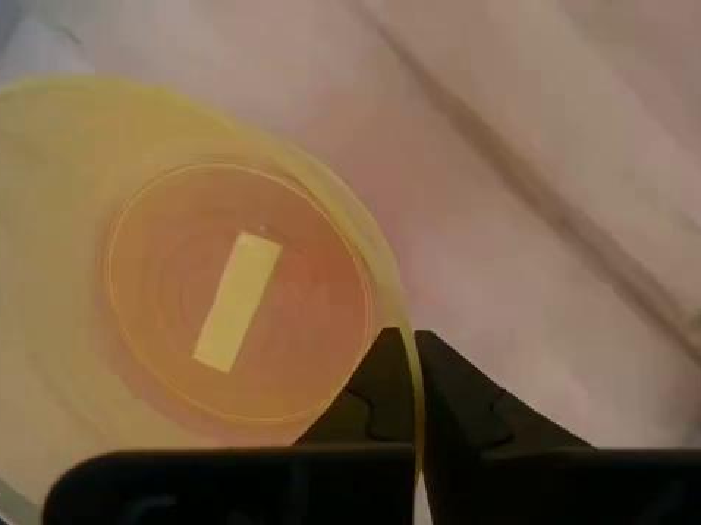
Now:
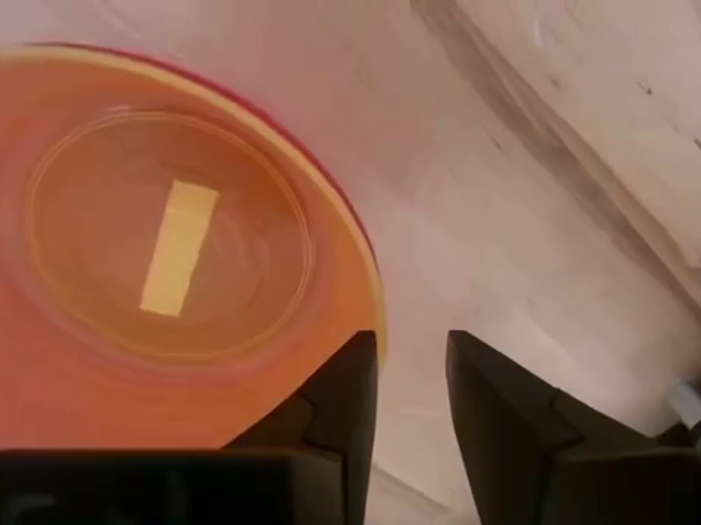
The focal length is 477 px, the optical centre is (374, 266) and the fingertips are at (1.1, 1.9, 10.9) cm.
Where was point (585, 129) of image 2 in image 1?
[583, 205]
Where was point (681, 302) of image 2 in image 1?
[687, 353]
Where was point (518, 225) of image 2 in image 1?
[535, 279]
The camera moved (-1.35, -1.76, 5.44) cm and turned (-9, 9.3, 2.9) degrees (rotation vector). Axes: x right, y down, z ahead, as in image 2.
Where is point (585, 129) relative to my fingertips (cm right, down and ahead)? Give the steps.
In image 1: (583, 205)
Lens distortion: small
Without the rotation = (583, 205) rotated by (9, -9.3, -2.9) degrees = (496, 124)
Disparity in x = 496 - 585 = -89 px
Pixels from centre = 496 - 374 = 122 px
Depth = (focal length * move right - pixels from centre * move ahead) / disparity = (477 * (-1.35) - 122 * 5.44) / (-89) = (-643.95 - 663.68) / (-89) = -1307.63 / (-89) = 14.7 cm
Right of the camera = (x - centre x) * depth / focal length = (585 - 374) * 14.7 / 477 = 6.5 cm
Down from the camera = (y - centre y) * depth / focal length = (129 - 266) * 14.7 / 477 = -4.2 cm
Offset = (right, down, depth) - fingertips = (6.5, -4.2, 14.7) - (1.1, 1.9, 10.9) = (5.4, -6.1, 3.8) cm
Between the fingers? no
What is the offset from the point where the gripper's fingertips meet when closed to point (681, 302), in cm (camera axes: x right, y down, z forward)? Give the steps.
In image 1: (687, 353)
Lens distortion: small
Without the rotation = (687, 353) rotated by (9, -9.3, -2.9) degrees = (585, 260)
Disparity in x = 585 - 681 = -96 px
Pixels from centre = 585 - 374 = 211 px
Depth = (focal length * move right - pixels from centre * move ahead) / disparity = (477 * (-1.35) - 211 * 5.44) / (-96) = (-643.95 - 1147.84) / (-96) = -1791.79 / (-96) = 18.7 cm
Right of the camera ~ 12.2 cm
Down from the camera ~ 1.5 cm
Offset = (right, down, depth) - fingertips = (12.2, 1.5, 18.7) - (1.1, 1.9, 10.9) = (11.1, -0.4, 7.8) cm
Between the fingers? no
